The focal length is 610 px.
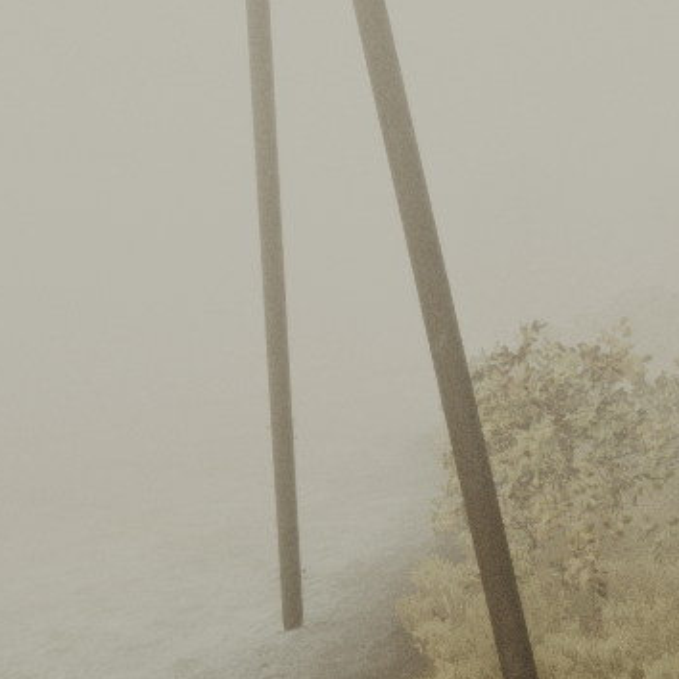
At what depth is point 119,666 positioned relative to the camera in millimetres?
7770

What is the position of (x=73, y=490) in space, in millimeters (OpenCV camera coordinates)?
(-13324, 7653, 29629)

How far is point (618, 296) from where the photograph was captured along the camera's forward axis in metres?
32.5

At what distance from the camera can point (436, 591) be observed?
24.1 feet

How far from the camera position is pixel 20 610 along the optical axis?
37.0 ft

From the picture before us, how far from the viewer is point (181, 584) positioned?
35.7ft

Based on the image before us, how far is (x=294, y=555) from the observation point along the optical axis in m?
7.54

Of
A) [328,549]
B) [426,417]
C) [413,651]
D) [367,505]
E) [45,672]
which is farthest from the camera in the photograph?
[426,417]

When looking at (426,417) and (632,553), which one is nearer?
(632,553)

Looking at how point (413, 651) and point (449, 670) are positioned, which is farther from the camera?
point (413, 651)

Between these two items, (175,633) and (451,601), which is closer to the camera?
(451,601)

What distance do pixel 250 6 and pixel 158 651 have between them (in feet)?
25.9

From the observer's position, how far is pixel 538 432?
6793 millimetres

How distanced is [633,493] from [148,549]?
11.1 metres

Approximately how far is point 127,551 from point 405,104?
12.8 m

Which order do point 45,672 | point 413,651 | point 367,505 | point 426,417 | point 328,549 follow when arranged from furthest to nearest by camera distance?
point 426,417, point 367,505, point 328,549, point 45,672, point 413,651

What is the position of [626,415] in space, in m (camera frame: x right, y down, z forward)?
(3.46, 0.97, 7.45)

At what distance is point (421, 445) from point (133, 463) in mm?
23067
